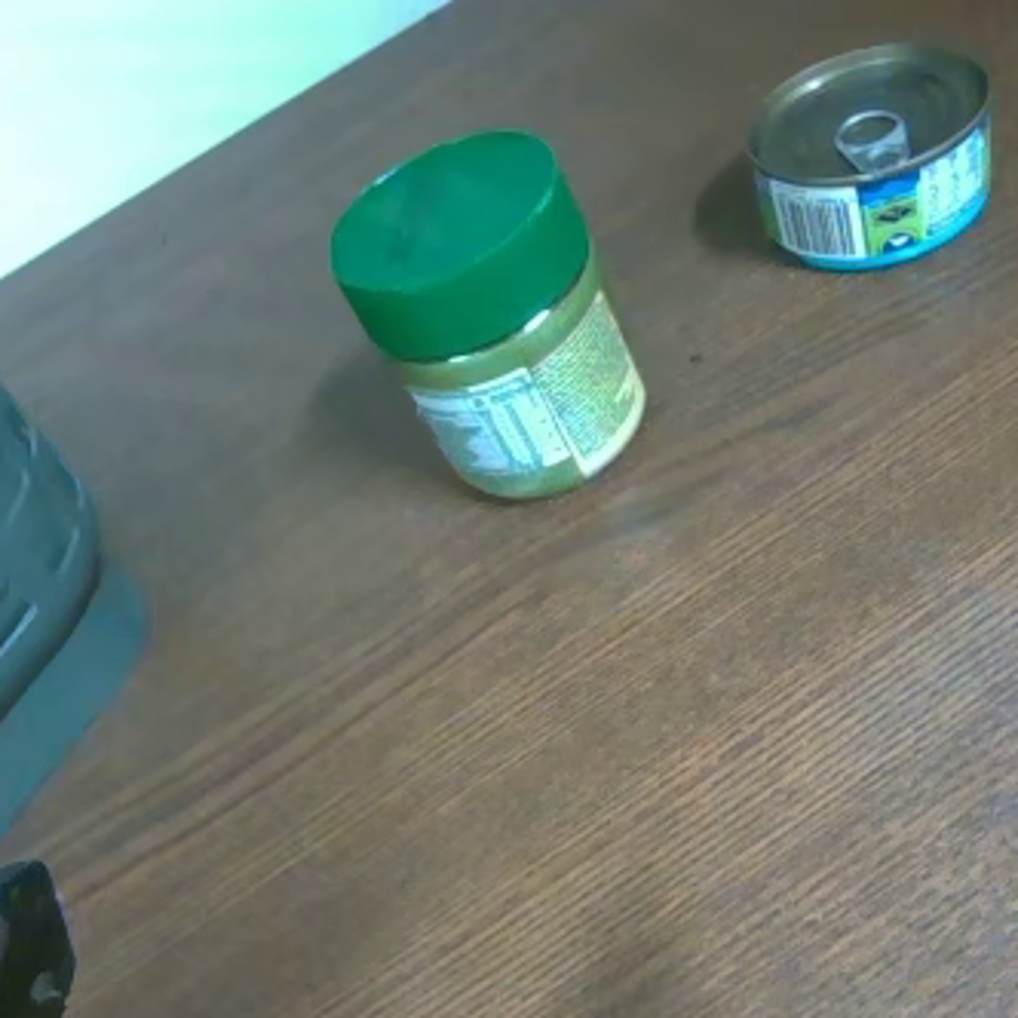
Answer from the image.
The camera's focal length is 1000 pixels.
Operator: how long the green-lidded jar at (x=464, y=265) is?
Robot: It's 10.1 centimeters long.
